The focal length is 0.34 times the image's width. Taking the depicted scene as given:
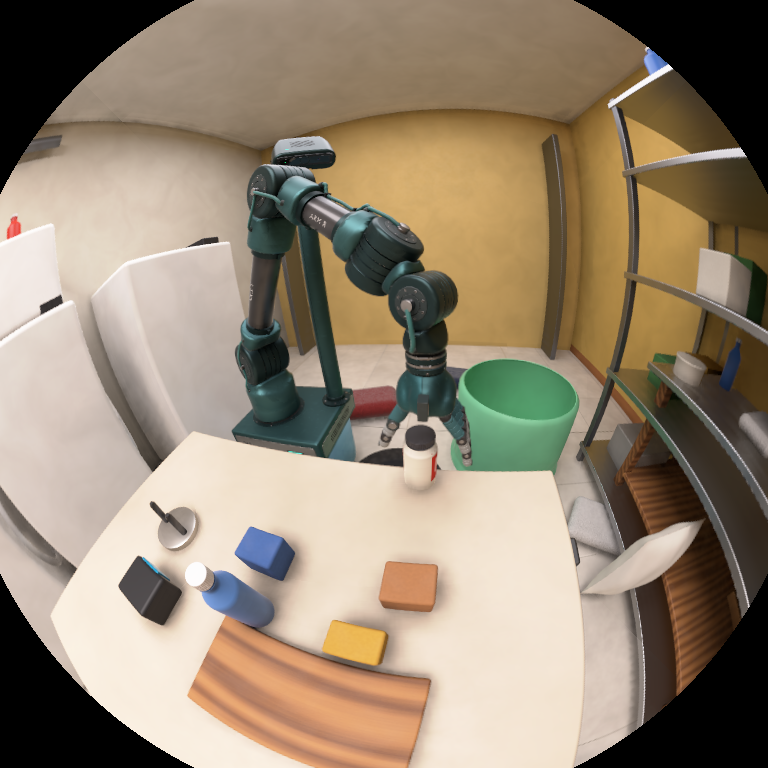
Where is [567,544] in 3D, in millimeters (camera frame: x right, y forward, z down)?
(305, 294, 267)

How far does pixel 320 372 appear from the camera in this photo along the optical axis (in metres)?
2.87

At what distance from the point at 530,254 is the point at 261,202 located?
3.11 meters

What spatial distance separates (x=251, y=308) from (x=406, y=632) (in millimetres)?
688

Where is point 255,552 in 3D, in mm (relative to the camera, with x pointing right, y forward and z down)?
(-190, 292, 249)

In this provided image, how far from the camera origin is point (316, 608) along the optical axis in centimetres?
26.4

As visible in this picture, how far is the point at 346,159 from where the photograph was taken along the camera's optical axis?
2.28 meters

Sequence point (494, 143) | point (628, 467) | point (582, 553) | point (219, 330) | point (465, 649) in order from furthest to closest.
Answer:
1. point (494, 143)
2. point (219, 330)
3. point (628, 467)
4. point (582, 553)
5. point (465, 649)

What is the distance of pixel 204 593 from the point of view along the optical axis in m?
0.17

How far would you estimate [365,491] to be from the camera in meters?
0.46

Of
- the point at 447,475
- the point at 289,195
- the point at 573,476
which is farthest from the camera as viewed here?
the point at 573,476

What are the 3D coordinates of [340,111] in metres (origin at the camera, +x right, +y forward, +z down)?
(-0.495, 1.723, -3.101)

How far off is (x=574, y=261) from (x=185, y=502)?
3.80 meters

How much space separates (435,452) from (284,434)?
432 millimetres

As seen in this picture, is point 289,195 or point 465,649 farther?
point 289,195

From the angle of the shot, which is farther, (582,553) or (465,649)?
(582,553)

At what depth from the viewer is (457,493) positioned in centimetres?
43.7

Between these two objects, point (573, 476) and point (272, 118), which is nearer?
point (573, 476)

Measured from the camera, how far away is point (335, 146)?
2198 mm

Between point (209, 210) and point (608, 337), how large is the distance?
4.40m

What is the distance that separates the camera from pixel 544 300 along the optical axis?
8.738ft

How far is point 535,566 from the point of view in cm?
28.0

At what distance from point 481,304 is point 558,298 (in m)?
0.96
